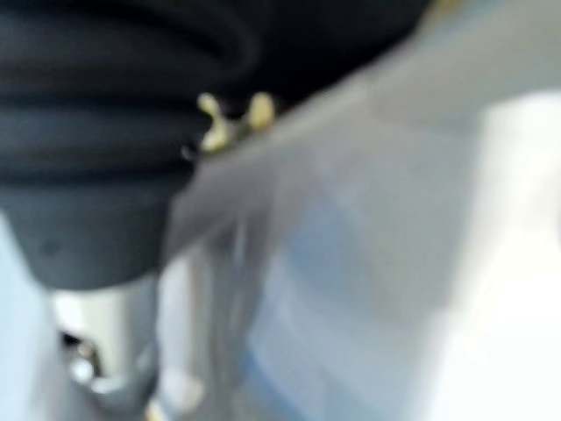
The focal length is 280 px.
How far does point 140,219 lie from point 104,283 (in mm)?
31

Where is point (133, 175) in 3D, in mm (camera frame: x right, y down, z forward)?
(-42, -15, 87)

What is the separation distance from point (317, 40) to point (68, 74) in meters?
0.07

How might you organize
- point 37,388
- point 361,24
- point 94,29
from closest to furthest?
point 94,29 → point 361,24 → point 37,388

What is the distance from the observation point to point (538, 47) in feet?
0.47

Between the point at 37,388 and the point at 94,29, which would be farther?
the point at 37,388

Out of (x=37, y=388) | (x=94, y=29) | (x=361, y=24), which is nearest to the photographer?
(x=94, y=29)

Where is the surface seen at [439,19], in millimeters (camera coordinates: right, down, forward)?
(92, -109, 147)

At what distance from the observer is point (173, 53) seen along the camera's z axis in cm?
7.5

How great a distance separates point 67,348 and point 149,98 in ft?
0.40

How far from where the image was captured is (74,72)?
6.6 centimetres

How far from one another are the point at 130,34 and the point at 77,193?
4.7 cm

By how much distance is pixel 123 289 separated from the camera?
0.11 meters

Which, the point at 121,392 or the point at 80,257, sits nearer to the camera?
the point at 80,257

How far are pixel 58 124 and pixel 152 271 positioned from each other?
6.6 centimetres

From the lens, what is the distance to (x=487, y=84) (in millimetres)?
156

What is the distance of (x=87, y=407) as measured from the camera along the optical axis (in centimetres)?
12.9

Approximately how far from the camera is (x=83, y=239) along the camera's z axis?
95mm

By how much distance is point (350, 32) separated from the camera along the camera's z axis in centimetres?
8.5

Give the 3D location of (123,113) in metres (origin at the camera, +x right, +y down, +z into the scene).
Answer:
(-0.039, -0.030, 0.075)

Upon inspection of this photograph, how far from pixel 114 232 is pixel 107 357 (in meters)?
0.07

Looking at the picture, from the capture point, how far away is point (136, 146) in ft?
0.27

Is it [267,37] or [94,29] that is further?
[267,37]
